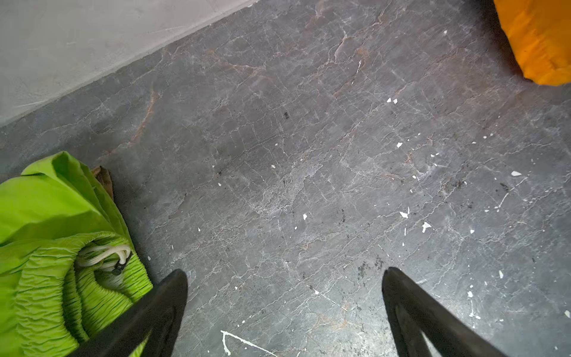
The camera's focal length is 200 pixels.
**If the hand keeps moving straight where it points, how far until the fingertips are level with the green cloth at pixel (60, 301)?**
4.7cm.

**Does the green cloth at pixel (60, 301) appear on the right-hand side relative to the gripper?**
No.

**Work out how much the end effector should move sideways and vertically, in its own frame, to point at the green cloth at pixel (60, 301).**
Left 19.1cm, down 8.4cm.

